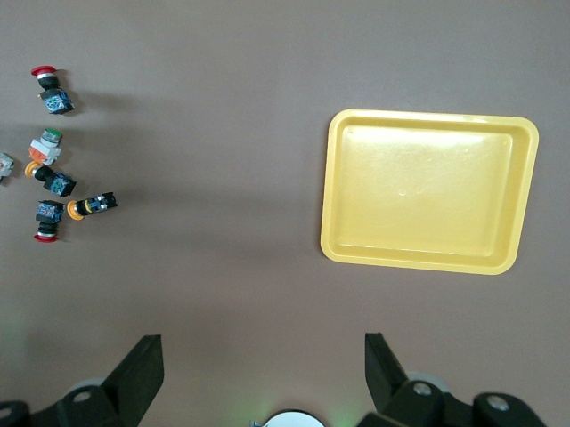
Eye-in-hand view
Q1. What distance separates the yellow tray from the camera? Answer in centimeters. No need to be exact. Don't use digits.
A1. sixty centimetres

Q2. Is the yellow tray small enough across to fit a 60 centimetres opening? (Y/N)
A2. Y

